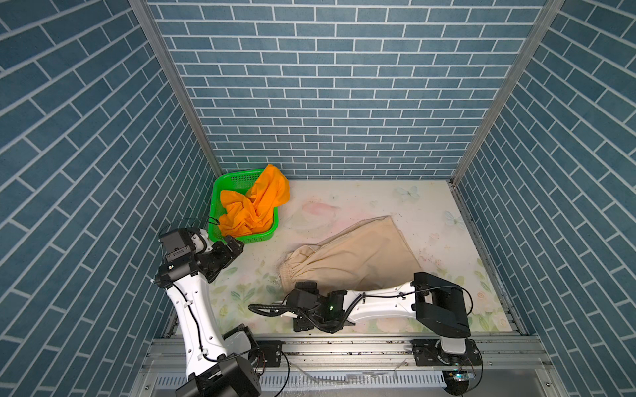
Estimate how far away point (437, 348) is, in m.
0.738
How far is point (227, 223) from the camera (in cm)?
101.6
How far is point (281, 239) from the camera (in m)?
1.029
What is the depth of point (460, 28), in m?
0.776
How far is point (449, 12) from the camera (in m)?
0.743
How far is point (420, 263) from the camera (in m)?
0.958
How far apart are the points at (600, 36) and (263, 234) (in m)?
1.128
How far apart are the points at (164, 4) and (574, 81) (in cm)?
120.6
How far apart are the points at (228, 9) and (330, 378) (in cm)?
114.7
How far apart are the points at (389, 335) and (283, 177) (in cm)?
73.8
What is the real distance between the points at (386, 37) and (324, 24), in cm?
20.3
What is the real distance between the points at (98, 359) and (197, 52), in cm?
94.0
